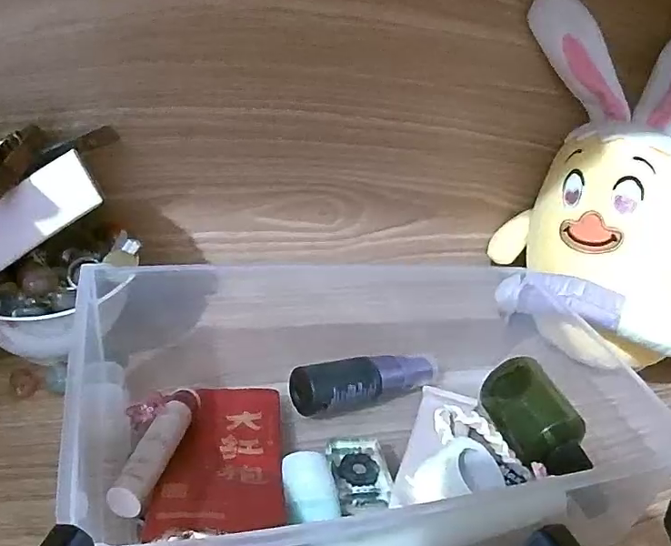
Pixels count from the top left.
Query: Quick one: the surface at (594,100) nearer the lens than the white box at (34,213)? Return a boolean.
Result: False
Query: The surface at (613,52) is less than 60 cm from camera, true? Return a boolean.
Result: True
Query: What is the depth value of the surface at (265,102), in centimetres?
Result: 35.1 cm
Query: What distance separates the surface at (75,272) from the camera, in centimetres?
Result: 28.1 cm
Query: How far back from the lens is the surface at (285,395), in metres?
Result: 0.304 m
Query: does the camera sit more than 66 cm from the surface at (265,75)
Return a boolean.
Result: False
